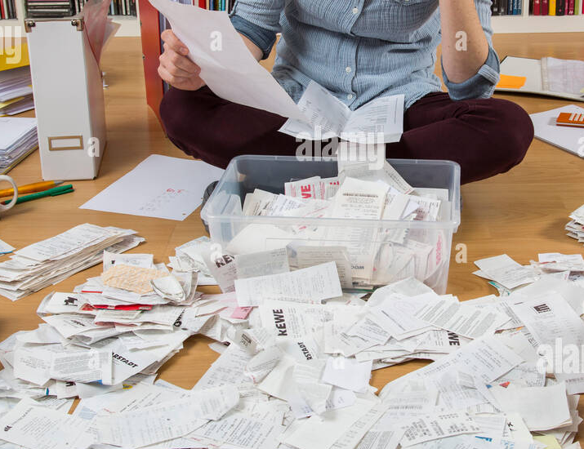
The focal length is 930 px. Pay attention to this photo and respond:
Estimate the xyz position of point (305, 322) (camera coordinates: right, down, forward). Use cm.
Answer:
(2, 14, 134)

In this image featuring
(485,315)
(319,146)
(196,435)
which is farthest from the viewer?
(319,146)

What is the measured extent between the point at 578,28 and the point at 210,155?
1.74 m

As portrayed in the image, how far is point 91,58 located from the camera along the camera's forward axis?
1.86 meters

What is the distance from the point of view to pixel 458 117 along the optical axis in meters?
1.63

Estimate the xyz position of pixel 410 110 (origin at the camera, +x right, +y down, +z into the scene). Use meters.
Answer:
(0.22, -0.21, 1.73)

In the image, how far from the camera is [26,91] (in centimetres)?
223

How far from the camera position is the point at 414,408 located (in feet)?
3.82

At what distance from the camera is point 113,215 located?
174 cm

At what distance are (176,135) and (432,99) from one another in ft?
1.57

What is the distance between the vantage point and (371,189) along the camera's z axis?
1.42 m

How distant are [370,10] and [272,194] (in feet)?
1.34

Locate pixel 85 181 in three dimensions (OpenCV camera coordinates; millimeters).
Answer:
(-415, -87, 1904)

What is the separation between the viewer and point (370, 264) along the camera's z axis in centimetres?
142

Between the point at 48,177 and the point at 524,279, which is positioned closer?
the point at 524,279

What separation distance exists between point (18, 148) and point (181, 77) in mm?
565

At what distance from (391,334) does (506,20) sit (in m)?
1.94

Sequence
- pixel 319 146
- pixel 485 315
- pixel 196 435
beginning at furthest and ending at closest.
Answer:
pixel 319 146
pixel 485 315
pixel 196 435

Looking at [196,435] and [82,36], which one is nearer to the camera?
[196,435]

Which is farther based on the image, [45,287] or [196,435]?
[45,287]

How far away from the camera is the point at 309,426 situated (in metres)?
1.15

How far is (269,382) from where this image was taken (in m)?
1.22

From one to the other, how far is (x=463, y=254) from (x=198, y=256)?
1.46ft
